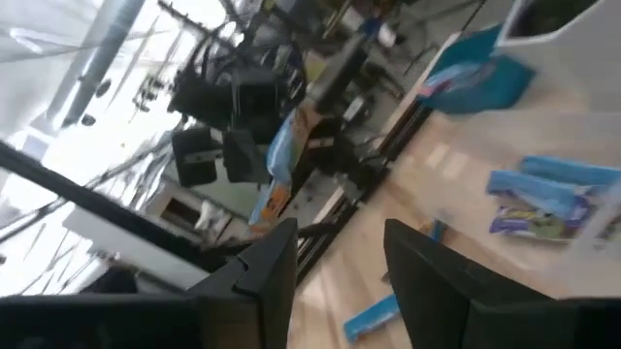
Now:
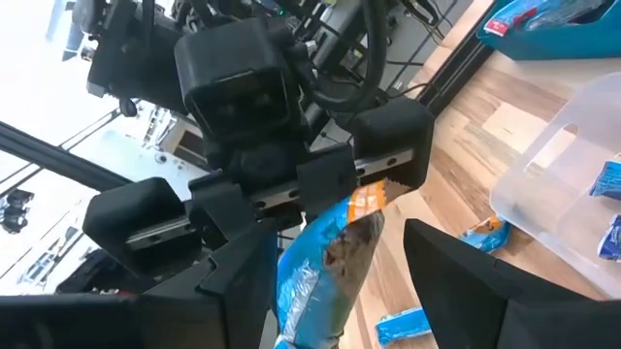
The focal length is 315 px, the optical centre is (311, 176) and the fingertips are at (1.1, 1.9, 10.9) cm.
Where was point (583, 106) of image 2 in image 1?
[468, 137]
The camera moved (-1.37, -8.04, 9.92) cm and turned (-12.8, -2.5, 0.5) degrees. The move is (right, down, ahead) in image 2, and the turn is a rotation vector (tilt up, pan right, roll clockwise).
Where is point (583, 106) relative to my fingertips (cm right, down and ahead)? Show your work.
Same point in image 1: (468, 137)
Lens distortion: small
Without the rotation = (468, 137) rotated by (12.8, 2.5, -0.5) degrees = (494, 59)
Disparity in x = 494 - 583 = -89 px
Pixels from centre = 494 - 311 = 183 px
Depth = (focal length * move right - pixels from centre * move ahead) / disparity = (315 * (-1.37) - 183 * 9.92) / (-89) = (-431.55 - 1815.36) / (-89) = -2246.91 / (-89) = 25.2 cm
Right of the camera ~ 22.1 cm
Down from the camera ~ -5.7 cm
From the fingertips = (right, down, depth) - fingertips = (22.1, -5.7, 25.2) - (1.1, 1.9, 10.9) = (21.0, -7.6, 14.3) cm
Between the fingers? no
